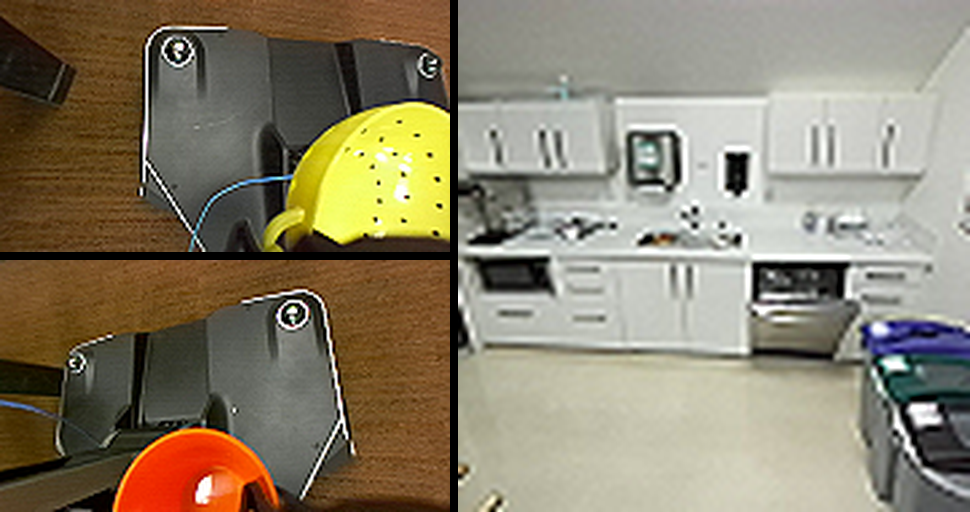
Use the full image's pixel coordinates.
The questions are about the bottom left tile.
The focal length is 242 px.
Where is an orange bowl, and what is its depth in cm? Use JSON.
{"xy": [191, 470], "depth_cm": 16.9}
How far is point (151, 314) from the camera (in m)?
0.681
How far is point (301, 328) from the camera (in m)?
0.429
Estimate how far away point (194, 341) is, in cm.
56.7
